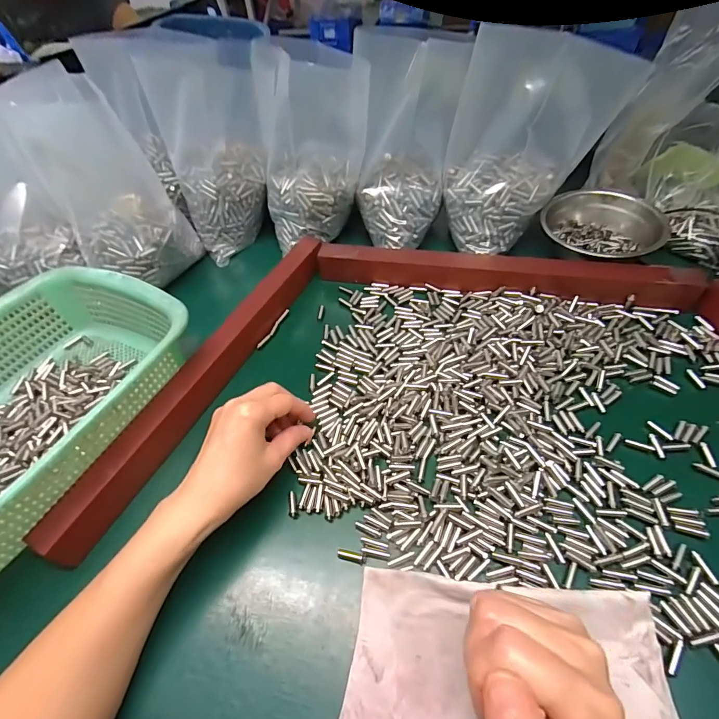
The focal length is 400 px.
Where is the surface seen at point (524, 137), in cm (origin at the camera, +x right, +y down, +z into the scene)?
(16.8, -22.7, 40.8)

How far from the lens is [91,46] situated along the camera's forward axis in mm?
470

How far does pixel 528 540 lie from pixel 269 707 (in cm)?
20.0

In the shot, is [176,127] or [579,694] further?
[176,127]

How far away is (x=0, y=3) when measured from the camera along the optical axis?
103.5 cm

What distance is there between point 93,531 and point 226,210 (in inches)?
15.24

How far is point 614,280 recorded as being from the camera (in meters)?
0.411

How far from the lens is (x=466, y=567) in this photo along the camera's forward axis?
0.281 metres

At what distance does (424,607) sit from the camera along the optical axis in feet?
0.875

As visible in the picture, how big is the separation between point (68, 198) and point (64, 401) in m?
0.229

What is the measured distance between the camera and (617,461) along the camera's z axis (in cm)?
31.7

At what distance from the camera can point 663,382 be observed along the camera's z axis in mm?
358

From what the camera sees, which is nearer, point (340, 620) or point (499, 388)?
point (340, 620)

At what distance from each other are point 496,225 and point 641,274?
15.5cm

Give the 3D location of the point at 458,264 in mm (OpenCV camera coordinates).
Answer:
(117, -112, 473)

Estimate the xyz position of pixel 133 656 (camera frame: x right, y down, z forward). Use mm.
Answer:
(-141, 186, 251)

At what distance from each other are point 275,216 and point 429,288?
22.3 cm

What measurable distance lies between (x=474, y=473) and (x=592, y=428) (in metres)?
0.110

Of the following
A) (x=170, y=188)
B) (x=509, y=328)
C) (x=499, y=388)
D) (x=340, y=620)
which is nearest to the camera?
(x=340, y=620)

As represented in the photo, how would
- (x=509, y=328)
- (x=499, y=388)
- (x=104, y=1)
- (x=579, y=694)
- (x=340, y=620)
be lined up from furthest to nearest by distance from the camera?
(x=104, y=1)
(x=509, y=328)
(x=499, y=388)
(x=340, y=620)
(x=579, y=694)

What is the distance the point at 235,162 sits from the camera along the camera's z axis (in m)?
0.513

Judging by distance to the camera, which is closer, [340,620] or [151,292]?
[340,620]

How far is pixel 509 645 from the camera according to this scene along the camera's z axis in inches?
6.18
